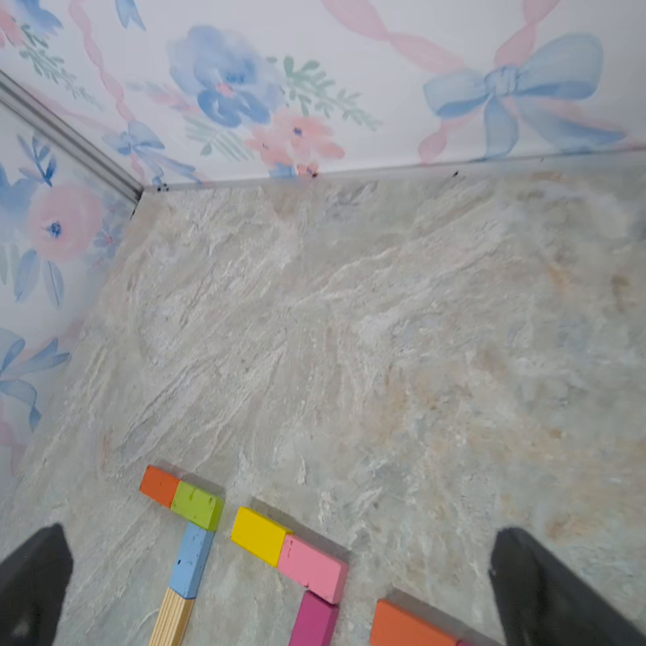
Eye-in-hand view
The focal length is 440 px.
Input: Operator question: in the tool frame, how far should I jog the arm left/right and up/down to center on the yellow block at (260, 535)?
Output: left by 1.1 inches; down by 11.2 inches
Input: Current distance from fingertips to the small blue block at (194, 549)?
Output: roughly 16.3 inches
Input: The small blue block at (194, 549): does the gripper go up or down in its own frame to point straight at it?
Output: down
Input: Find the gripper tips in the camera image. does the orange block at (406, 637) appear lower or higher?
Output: lower
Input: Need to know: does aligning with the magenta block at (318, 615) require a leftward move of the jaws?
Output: no
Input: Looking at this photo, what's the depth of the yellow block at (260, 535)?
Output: roughly 16.5 inches
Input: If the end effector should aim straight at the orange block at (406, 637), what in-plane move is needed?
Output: right by 3.3 inches; down by 10.4 inches
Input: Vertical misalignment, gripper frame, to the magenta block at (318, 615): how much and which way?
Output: down by 11.4 inches
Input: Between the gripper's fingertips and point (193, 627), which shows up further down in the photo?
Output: point (193, 627)
